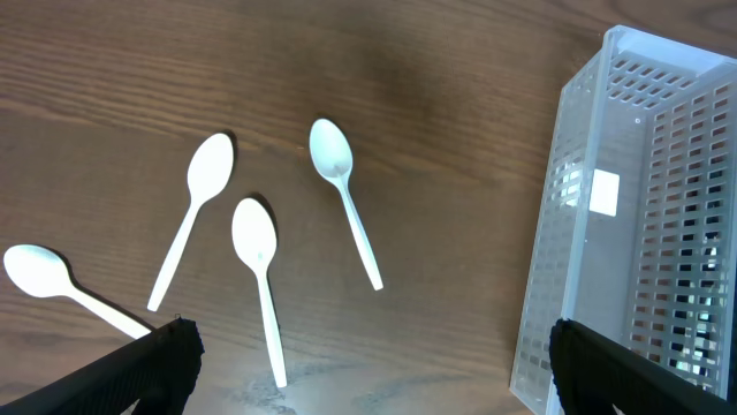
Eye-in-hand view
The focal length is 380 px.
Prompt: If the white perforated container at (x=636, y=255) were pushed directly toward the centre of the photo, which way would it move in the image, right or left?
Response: Left.

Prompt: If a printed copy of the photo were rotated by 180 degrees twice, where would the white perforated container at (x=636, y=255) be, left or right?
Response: Right.

